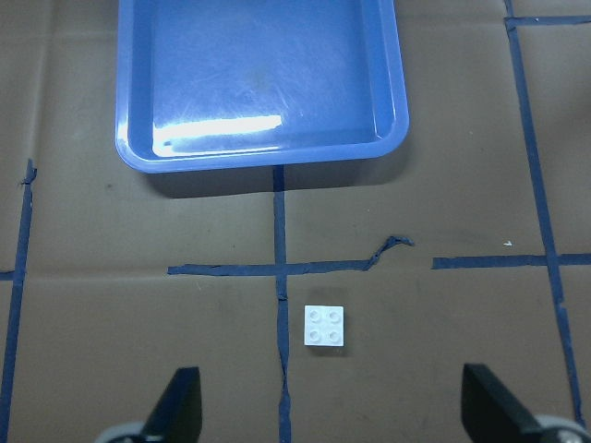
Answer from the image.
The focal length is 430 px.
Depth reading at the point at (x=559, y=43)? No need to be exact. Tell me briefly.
42 cm, roughly.
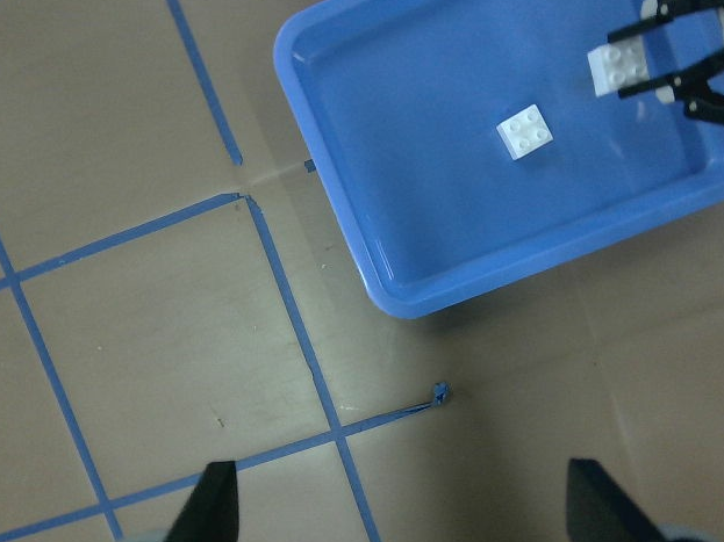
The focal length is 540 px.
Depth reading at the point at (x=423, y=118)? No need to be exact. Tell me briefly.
47 cm, roughly.
